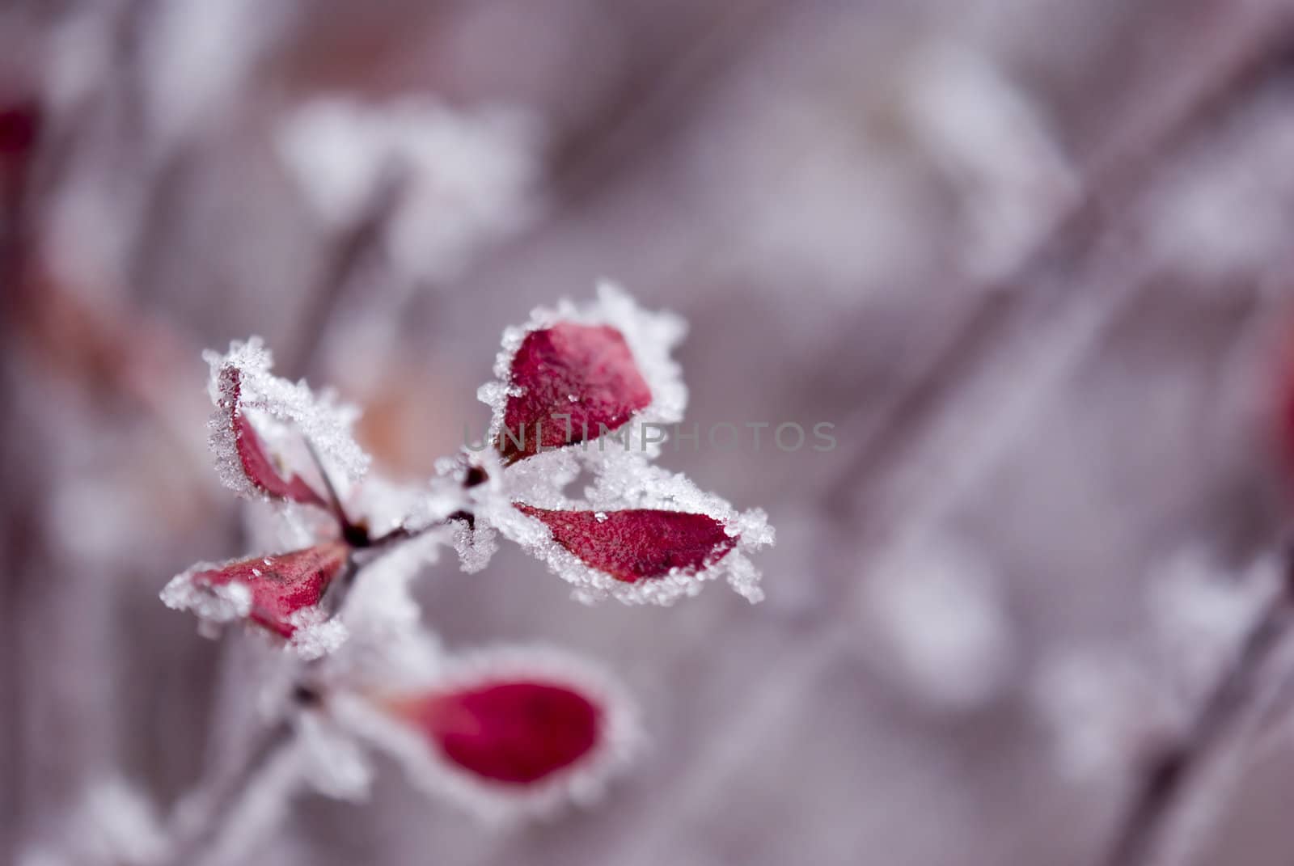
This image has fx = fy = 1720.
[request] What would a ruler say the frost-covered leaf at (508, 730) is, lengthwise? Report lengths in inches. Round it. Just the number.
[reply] 1
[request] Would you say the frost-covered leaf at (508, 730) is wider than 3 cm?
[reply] Nope.
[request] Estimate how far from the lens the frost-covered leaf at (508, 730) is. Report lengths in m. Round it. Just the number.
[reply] 0.13
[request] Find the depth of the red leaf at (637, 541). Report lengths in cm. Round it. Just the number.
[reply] 11
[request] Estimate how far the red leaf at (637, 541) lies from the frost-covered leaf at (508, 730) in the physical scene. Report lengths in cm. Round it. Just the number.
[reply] 3
